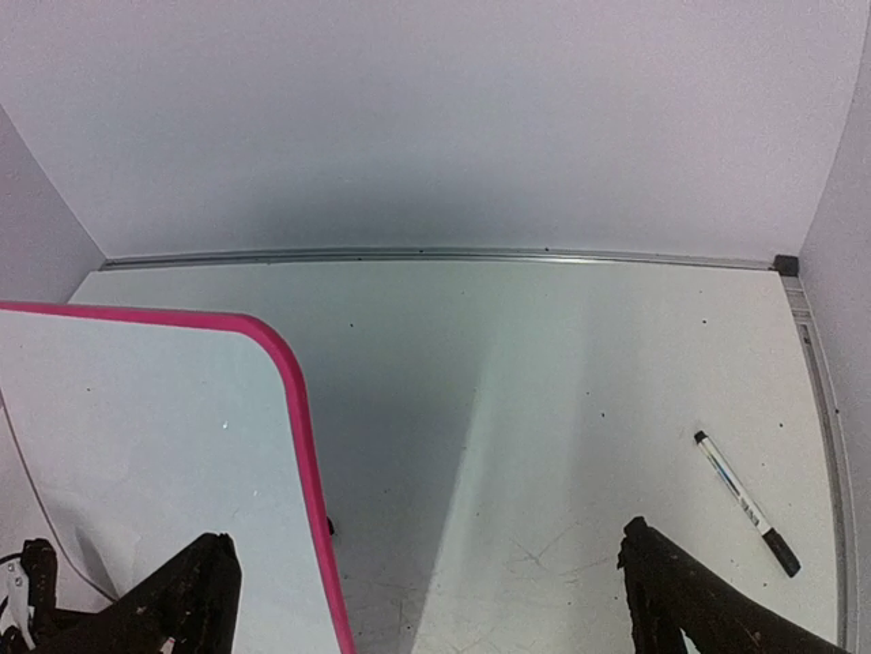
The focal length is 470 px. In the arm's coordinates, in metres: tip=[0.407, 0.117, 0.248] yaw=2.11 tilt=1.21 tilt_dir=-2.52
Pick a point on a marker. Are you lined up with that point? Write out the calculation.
Marker: pixel (772, 538)
Spot straight below the gripper: (504, 638)
Error right in the image ≈ 0.209 m
Error up in the image ≈ 0.031 m
Image right, in the arm's axes = (cos(yaw), sin(yaw)) = (cos(2.11), sin(2.11)) = (-0.513, 0.858)
Image up, in the arm's axes = (-sin(yaw), cos(yaw)) = (-0.858, -0.513)
Move = error right * image right + error up * image up = 0.209 * (-0.513, 0.858) + 0.031 * (-0.858, -0.513) = (-0.134, 0.163) m
New position = tip + move = (0.407, 0.117) + (-0.134, 0.163) = (0.273, 0.280) m
Distance to move = sqrt((-0.134)^2 + 0.163^2) = 0.211 m
Lined up (within 0.02 m)? 0.211 >= 0.02, so no
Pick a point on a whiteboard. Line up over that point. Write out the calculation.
Whiteboard: pixel (509, 409)
Spot straight below the gripper: (504, 638)
Error right in the image ≈ 0.019 m
Error up in the image ≈ 0.186 m
Image right, in the arm's axes = (cos(yaw), sin(yaw)) = (cos(2.11), sin(2.11)) = (-0.513, 0.858)
Image up, in the arm's axes = (-sin(yaw), cos(yaw)) = (-0.858, -0.513)
Move = error right * image right + error up * image up = 0.019 * (-0.513, 0.858) + 0.186 * (-0.858, -0.513) = (-0.169, -0.079) m
New position = tip + move = (0.407, 0.117) + (-0.169, -0.079) = (0.238, 0.038) m
Distance to move = sqrt((-0.169)^2 + (-0.079)^2) = 0.187 m
Already lined up (within 0.02 m)? 0.187 >= 0.02, so no
